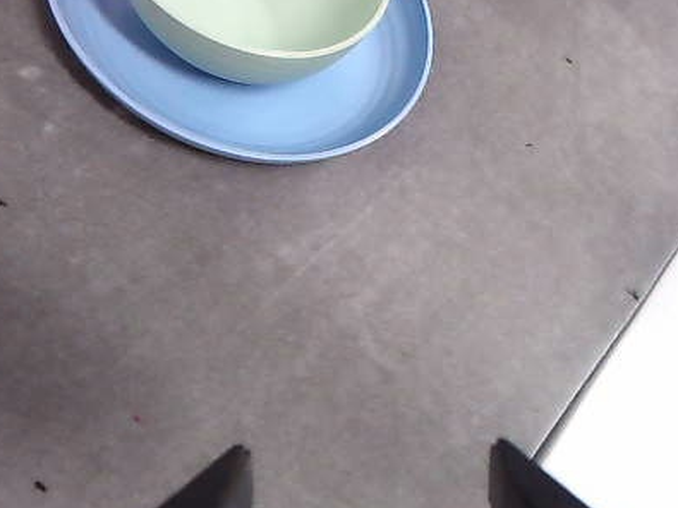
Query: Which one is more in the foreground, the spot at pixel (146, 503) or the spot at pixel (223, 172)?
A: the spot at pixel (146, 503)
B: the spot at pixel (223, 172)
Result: A
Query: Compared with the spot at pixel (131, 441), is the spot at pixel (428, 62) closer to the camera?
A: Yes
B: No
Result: B
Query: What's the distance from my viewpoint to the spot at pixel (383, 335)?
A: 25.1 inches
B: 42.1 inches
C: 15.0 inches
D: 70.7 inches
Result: C
